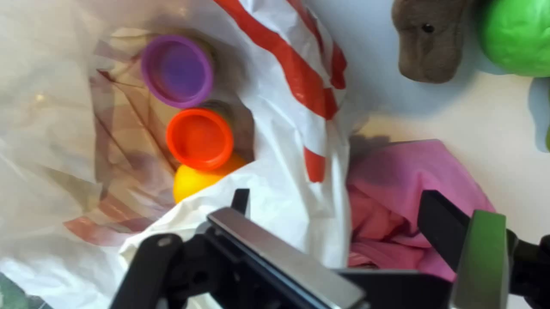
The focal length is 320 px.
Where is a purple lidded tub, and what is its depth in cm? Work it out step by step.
Pixel: (177, 71)
Edges: (152, 93), (201, 49)
Apparent size = √((201 − 152)² + (93 − 49)²) = 66 px
True size ≈ 4.8 cm
Depth = focal length × true size / apparent size = 320 × 4.8 / 66 = 23.3 cm
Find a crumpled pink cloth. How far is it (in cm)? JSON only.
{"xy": [412, 171], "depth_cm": 25.4}
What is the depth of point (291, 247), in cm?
9.3
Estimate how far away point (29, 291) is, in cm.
29.4
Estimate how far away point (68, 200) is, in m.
0.29
